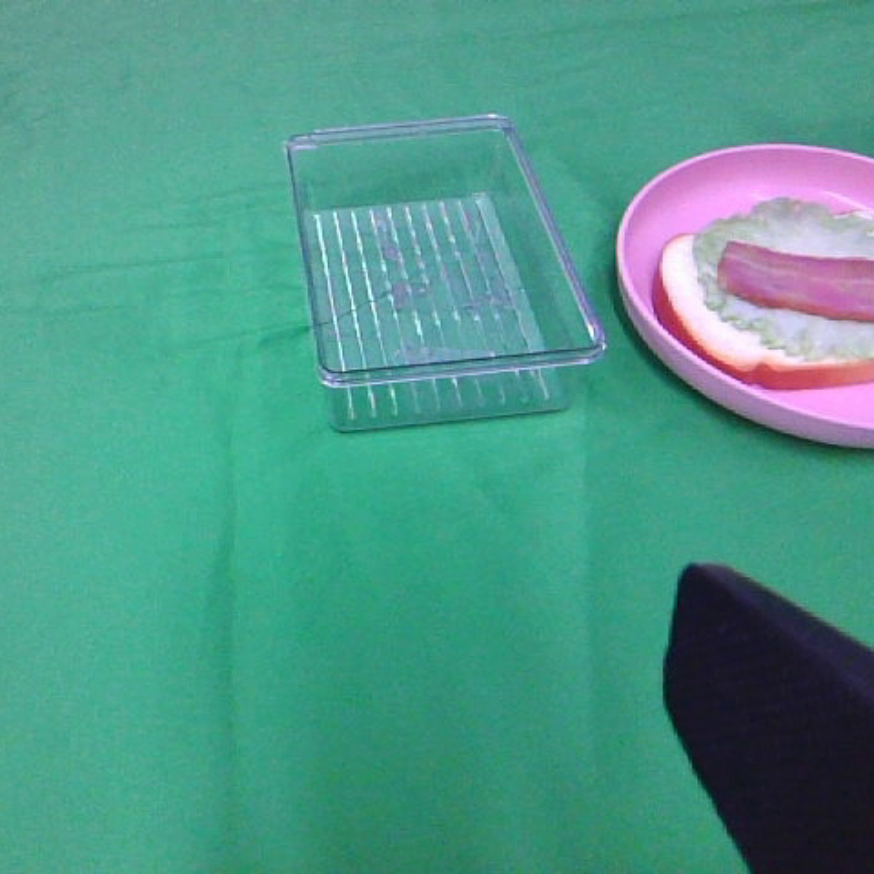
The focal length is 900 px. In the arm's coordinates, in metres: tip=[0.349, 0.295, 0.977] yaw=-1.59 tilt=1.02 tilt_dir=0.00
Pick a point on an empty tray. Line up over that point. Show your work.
Empty tray: pixel (439, 274)
Where the gripper would land: below the picture
Offset right in the picture ≈ 0.073 m
Offset up in the picture ≈ 0.320 m
Picture right, in the arm's axes = (cos(yaw), sin(yaw)) = (cos(-1.59), sin(-1.59)) = (-0.019, -1.000)
Picture up, in the arm's axes = (-sin(yaw), cos(yaw)) = (1.000, -0.019)
Move = offset right · picture right + offset up · picture up = 0.073 · (-0.019, -1.000) + 0.320 · (1.000, -0.019) = (0.319, -0.079) m
New position = tip + move = (0.349, 0.295) + (0.319, -0.079) = (0.668, 0.216) m
Length of the move = √(0.319² + (-0.079)²) = 0.329 m
Already lined up (within 0.02 m)? 0.329 ≥ 0.02, so no
